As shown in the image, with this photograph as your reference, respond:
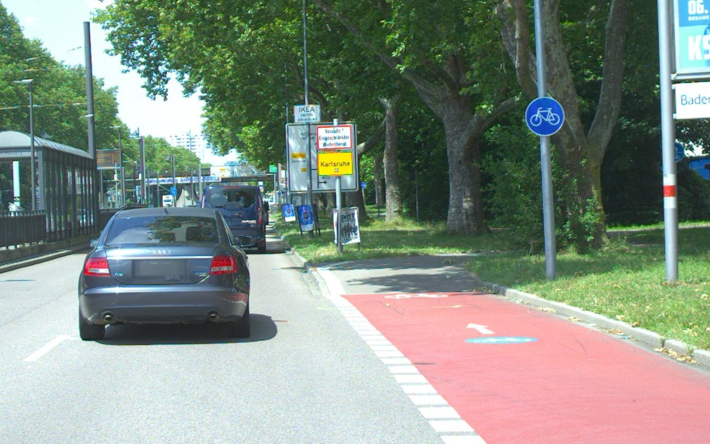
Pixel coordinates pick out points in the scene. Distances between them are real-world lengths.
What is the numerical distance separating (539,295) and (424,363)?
8.73 metres

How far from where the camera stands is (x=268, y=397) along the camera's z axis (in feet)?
41.7

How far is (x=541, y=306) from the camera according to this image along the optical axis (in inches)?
891

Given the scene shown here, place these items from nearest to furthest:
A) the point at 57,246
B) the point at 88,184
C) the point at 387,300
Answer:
1. the point at 387,300
2. the point at 57,246
3. the point at 88,184

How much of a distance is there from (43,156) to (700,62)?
101ft

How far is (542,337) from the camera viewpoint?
1759cm

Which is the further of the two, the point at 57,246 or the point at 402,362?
the point at 57,246

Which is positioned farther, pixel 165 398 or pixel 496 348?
pixel 496 348

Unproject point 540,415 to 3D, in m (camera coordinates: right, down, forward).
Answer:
(1.29, 1.35, 11.70)

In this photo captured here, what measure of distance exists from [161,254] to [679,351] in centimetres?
515

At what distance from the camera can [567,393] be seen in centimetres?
1282

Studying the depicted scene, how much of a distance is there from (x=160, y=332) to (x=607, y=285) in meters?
7.28

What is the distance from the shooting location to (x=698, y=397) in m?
12.5

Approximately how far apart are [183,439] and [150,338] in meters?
7.71

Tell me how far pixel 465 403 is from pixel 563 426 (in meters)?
1.37

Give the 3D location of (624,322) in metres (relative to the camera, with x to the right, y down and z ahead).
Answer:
(2.95, 1.10, 18.39)

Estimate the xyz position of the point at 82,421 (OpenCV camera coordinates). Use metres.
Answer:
(-1.84, 1.33, 11.19)

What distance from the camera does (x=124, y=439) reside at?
10451 millimetres

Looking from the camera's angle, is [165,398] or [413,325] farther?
[413,325]

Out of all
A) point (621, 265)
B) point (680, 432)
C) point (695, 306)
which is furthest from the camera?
point (621, 265)

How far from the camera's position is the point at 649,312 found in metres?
19.1

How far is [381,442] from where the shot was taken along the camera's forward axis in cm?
1045

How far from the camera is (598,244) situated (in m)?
32.6
